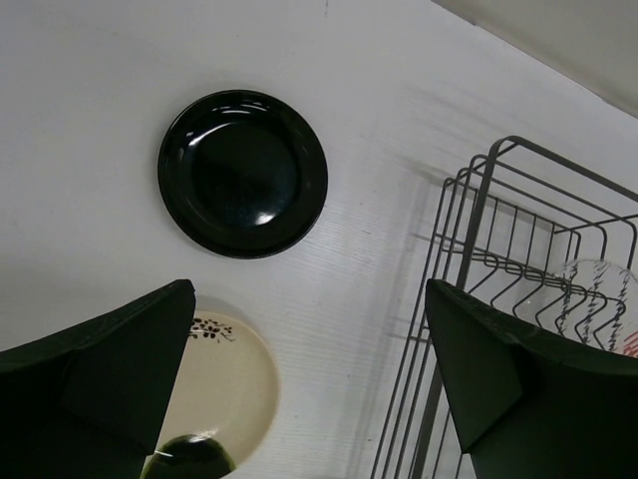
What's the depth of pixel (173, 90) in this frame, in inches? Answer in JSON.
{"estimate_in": 13.4}
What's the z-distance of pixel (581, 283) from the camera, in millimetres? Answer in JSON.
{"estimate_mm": 476}
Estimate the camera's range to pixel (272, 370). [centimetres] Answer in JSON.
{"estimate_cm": 36.4}
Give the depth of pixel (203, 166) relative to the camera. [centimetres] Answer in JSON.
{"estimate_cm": 34.4}
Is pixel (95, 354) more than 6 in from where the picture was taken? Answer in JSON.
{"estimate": false}
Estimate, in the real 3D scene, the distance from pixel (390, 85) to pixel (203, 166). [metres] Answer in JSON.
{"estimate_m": 0.215}
